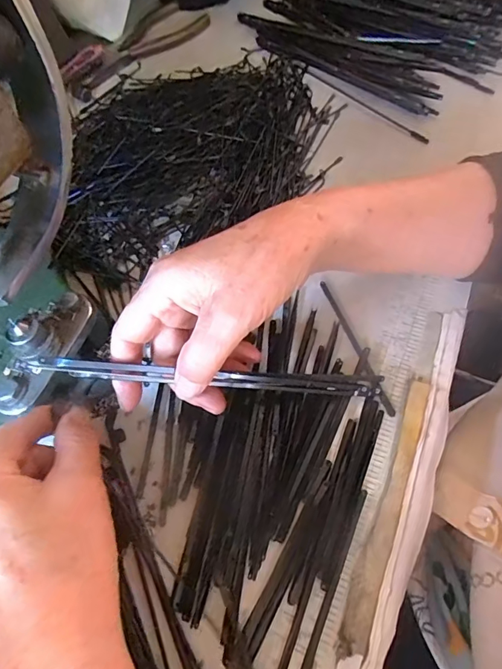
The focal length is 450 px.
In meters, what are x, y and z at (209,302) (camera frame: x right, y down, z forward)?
(-0.020, -0.015, 0.217)

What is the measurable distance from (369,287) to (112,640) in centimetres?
24.0

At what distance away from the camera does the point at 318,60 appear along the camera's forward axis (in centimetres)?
42.3

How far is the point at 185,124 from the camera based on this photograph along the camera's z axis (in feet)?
1.226

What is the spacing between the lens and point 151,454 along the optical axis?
26.1 cm

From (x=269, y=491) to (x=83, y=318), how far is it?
0.149 meters

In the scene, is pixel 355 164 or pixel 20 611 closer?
pixel 20 611

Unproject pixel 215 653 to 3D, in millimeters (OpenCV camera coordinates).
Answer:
(-16, 150, 209)

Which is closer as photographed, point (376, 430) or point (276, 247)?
point (276, 247)

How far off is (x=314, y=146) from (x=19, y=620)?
14.23 inches

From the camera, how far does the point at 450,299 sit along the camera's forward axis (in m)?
0.294

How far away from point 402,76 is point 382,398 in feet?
0.979

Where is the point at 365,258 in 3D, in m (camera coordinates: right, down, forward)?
(0.066, -0.044, 0.257)

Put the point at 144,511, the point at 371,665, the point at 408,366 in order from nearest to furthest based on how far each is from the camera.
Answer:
the point at 371,665 → the point at 144,511 → the point at 408,366

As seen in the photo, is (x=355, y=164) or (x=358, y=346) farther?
(x=355, y=164)

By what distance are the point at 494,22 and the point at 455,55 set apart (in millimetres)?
51

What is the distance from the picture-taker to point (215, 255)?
219mm

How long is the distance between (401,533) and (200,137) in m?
0.320

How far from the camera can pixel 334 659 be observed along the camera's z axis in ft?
0.684

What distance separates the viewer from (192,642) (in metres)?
0.211

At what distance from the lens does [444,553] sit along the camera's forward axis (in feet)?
0.947

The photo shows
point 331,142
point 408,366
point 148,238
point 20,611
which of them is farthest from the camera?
point 331,142

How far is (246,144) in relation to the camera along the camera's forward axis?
0.364 m
